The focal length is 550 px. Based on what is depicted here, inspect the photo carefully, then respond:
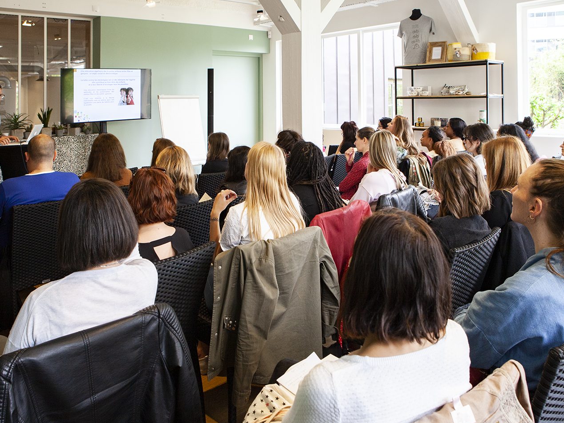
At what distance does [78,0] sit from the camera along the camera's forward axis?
8.16 meters

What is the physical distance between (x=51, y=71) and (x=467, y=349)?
28.0 feet

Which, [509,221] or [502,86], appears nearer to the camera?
[509,221]

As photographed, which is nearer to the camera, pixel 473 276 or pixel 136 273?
pixel 136 273

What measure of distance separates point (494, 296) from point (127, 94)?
26.1 feet

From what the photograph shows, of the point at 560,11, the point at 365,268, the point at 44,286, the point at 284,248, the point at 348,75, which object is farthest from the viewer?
the point at 348,75

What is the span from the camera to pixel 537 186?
5.16ft

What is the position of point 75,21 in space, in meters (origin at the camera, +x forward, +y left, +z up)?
(8.46, 3.20, 2.94)

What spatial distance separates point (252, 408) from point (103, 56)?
8132 mm

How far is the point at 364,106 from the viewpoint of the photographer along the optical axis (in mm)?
9681

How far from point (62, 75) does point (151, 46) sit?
184 cm

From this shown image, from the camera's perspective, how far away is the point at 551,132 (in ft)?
23.6

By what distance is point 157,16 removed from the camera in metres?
9.06

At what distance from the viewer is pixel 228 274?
1.96 metres

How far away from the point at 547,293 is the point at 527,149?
325 centimetres

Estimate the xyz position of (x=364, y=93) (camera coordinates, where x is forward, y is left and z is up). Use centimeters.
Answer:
(966, -146, 209)

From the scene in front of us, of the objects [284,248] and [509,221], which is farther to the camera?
[509,221]

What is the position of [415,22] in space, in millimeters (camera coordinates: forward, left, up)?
(7964, -1952, 2753)

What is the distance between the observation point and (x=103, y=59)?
333 inches

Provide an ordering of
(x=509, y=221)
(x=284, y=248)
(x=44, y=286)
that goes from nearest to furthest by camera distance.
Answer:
(x=44, y=286) → (x=284, y=248) → (x=509, y=221)

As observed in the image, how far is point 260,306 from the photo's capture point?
6.55ft

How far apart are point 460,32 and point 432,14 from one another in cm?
70

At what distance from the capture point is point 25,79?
8.11 metres
